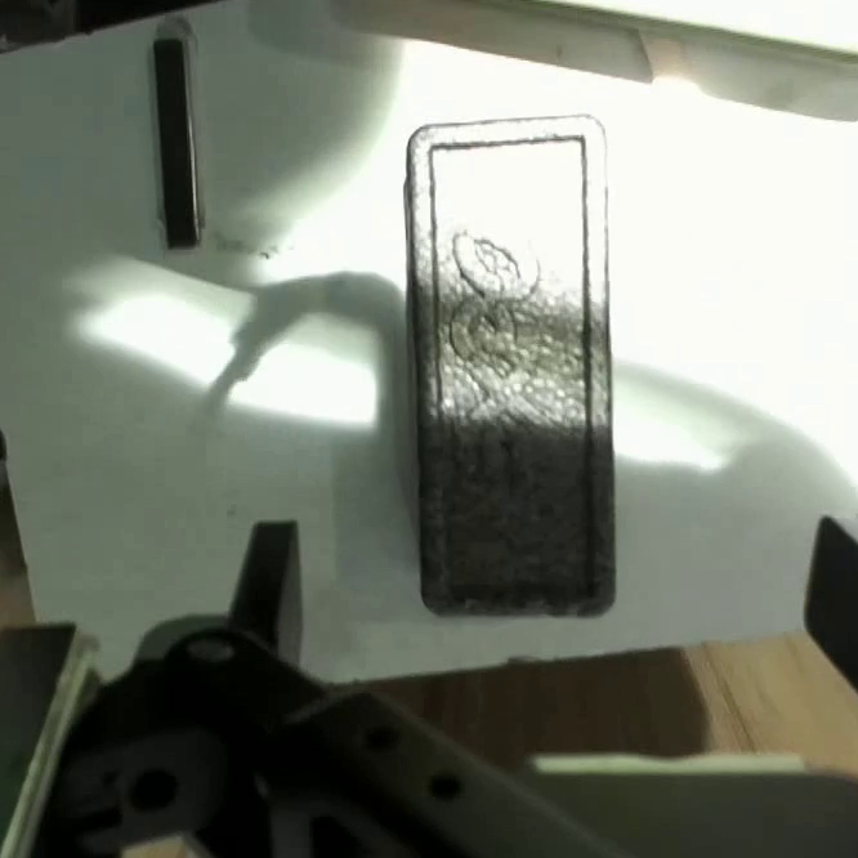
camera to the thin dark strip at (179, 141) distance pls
I'd say 27.5 centimeters.
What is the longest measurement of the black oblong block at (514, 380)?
Maybe 13.1 centimeters.
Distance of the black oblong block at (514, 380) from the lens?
That's 25.2 centimeters.
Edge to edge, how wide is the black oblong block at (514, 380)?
That'd be about 5.2 centimeters.
